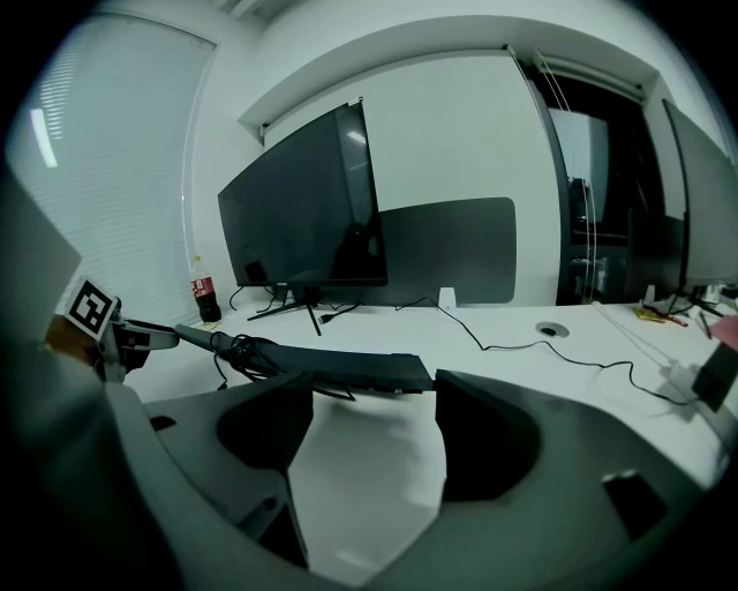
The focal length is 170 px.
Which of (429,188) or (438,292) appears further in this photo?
(429,188)

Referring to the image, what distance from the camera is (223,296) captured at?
0.67 metres

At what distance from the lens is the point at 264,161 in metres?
0.34

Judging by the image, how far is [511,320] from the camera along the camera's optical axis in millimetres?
311

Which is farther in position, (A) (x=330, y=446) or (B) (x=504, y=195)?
(B) (x=504, y=195)

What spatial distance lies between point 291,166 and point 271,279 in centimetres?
31.5

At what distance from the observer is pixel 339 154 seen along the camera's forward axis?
27.4 centimetres

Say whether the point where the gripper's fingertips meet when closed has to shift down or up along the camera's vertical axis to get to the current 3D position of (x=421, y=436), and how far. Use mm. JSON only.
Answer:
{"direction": "down", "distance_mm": 90}

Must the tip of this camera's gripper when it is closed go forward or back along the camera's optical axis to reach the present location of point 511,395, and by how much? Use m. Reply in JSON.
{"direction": "back", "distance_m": 0.062}

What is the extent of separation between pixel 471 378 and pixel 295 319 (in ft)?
1.62

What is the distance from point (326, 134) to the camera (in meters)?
0.27

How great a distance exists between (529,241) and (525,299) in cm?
19.2

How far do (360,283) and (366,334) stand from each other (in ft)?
0.35

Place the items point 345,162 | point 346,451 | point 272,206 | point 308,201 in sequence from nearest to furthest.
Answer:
point 346,451
point 345,162
point 308,201
point 272,206

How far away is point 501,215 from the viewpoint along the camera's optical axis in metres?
0.30

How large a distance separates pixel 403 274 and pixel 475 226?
201mm

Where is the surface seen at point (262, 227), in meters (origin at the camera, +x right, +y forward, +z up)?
(-0.304, 0.424, 0.173)

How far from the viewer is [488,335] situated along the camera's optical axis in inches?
11.04

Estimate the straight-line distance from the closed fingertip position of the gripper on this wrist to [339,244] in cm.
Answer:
28.5

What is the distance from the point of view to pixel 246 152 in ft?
2.27

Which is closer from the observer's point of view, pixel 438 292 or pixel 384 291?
pixel 438 292

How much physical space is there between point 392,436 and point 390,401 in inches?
1.84

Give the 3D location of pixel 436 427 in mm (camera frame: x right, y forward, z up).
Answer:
(65, 144, -138)

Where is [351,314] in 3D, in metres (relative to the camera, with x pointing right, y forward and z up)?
(-0.057, 0.471, -0.066)

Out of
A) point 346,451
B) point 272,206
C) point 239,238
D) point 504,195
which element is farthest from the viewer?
point 239,238

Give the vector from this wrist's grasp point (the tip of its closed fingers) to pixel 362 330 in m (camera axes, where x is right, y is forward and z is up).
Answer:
(-0.014, 0.267, -0.034)

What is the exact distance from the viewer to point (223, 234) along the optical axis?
65.9 centimetres
